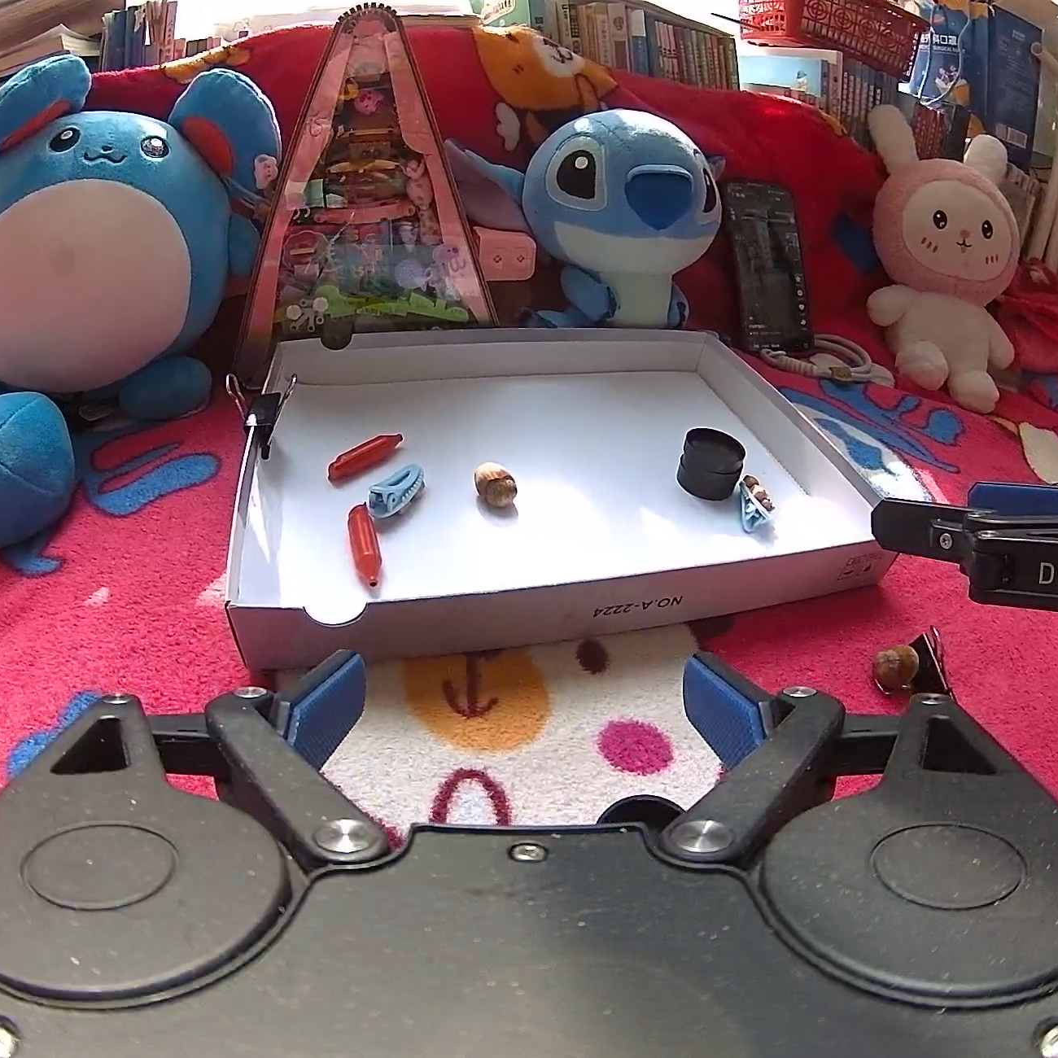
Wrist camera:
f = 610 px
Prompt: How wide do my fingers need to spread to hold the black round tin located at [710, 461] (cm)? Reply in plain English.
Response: The width of the black round tin located at [710, 461] is 3.4 centimeters.

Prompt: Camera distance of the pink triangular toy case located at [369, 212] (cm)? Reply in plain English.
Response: The camera sees the pink triangular toy case located at [369, 212] at a depth of 33.3 centimeters.

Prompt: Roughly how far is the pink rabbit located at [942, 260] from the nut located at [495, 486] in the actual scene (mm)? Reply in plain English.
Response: The direct distance between the pink rabbit located at [942, 260] and the nut located at [495, 486] works out to 503 millimeters.

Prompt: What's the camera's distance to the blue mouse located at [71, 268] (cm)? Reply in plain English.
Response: In camera coordinates, the blue mouse located at [71, 268] has a depth of 23.6 centimeters.

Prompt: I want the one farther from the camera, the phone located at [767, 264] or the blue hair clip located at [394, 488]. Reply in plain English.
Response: Of the phone located at [767, 264] and the blue hair clip located at [394, 488], the one sitting further away is the phone.

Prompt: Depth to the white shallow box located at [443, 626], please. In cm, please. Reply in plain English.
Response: The camera is separated from the white shallow box located at [443, 626] by 20.6 centimeters.

